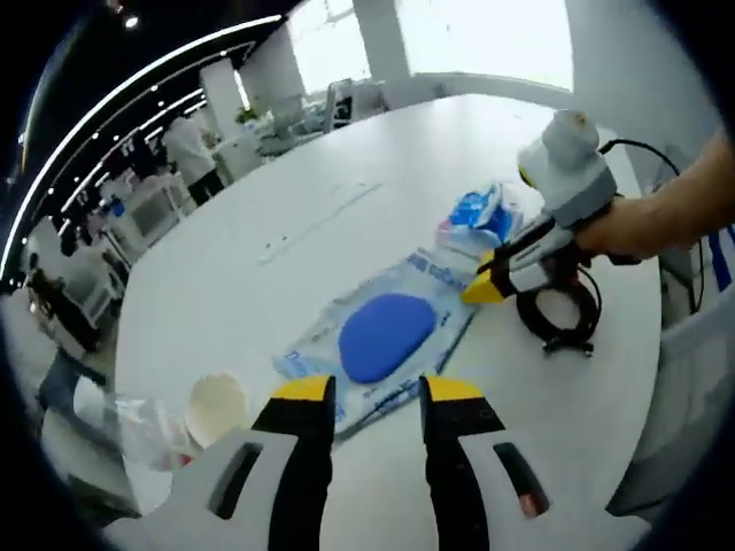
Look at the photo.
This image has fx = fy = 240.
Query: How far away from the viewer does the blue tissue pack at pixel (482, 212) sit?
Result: ~0.282 m.
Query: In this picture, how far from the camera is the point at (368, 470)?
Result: ~0.158 m.
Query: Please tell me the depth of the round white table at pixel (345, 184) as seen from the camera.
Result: ~0.508 m.
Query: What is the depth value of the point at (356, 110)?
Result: ~1.855 m.
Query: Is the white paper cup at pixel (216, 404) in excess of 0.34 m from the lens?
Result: No.
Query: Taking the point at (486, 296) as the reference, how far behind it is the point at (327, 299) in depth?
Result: ~0.084 m.
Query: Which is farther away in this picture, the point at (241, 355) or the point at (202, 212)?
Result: The point at (202, 212).
